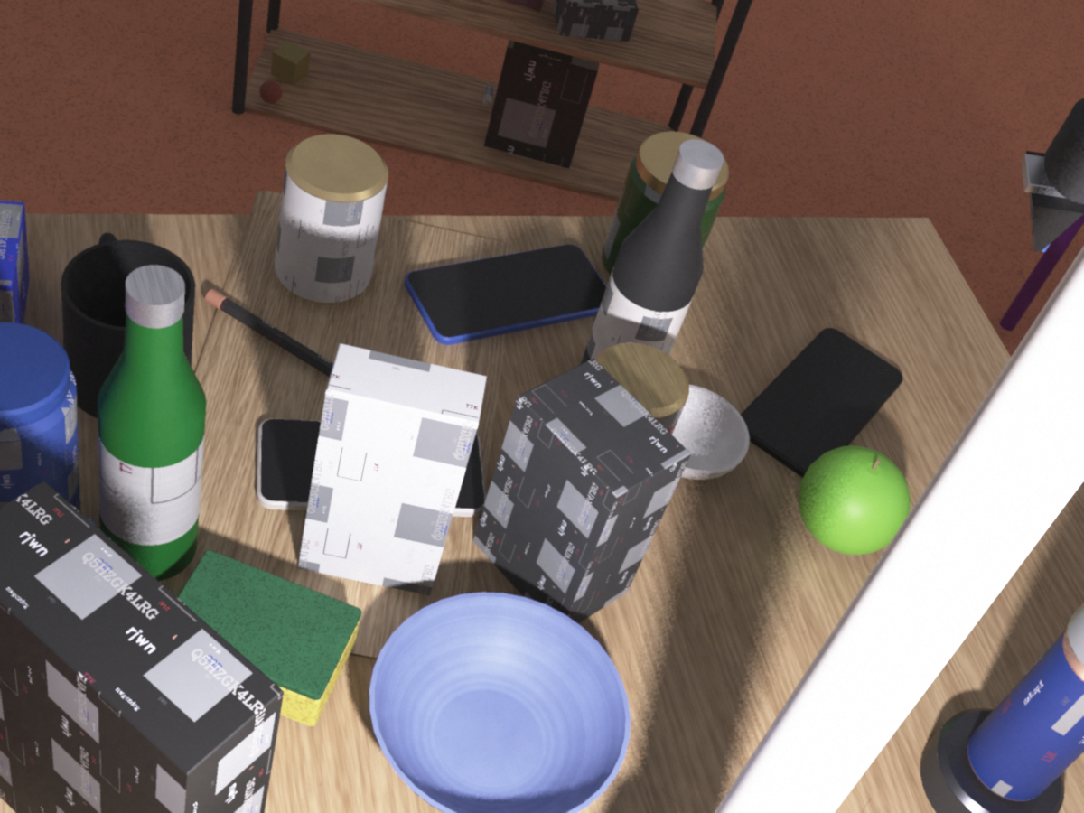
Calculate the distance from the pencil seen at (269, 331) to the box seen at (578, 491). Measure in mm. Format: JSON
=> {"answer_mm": 311}
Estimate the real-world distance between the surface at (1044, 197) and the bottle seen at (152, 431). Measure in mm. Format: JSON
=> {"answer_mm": 485}
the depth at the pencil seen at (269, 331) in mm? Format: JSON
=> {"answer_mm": 1041}
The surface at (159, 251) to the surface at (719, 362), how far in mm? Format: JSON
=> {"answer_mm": 444}
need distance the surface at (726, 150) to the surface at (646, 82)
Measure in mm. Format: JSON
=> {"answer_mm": 228}
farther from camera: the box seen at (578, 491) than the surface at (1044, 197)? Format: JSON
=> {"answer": true}
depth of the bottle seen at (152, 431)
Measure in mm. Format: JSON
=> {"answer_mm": 788}
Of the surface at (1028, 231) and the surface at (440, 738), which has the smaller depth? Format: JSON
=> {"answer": "surface at (440, 738)"}
